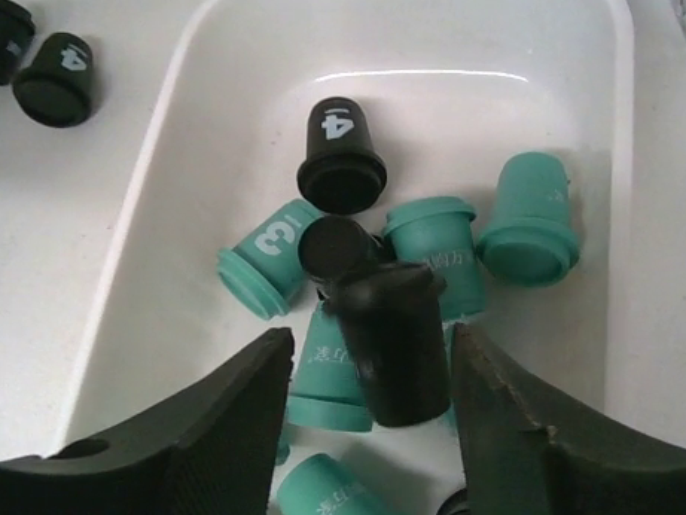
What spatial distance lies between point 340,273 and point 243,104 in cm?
10.3

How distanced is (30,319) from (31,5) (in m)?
0.205

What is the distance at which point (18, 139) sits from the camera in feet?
1.072

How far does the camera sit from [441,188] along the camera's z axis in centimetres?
24.6

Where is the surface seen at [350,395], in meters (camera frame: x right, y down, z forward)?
(0.003, 0.047, 0.197)

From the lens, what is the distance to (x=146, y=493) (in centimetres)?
6.1

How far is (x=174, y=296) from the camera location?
227 millimetres

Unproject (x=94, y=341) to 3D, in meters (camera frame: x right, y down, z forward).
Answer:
(-0.081, 0.028, 0.193)

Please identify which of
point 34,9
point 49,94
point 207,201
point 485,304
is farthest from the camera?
point 34,9

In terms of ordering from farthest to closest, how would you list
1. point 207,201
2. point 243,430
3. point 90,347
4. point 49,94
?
1. point 49,94
2. point 207,201
3. point 90,347
4. point 243,430

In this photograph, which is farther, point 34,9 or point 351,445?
point 34,9

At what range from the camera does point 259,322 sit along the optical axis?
24.6 centimetres

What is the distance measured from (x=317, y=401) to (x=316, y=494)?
0.100ft

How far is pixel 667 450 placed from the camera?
7.0cm

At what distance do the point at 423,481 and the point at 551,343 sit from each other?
0.228 feet

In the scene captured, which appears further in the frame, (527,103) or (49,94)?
(49,94)

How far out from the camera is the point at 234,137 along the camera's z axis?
0.848 ft

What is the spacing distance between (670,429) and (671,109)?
0.426ft

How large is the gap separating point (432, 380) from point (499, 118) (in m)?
0.134

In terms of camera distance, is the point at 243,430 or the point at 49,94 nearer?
the point at 243,430

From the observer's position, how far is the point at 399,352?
15.9 centimetres

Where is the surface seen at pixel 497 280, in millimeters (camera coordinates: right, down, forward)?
(60, 9, 225)

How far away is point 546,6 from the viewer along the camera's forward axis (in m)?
0.215
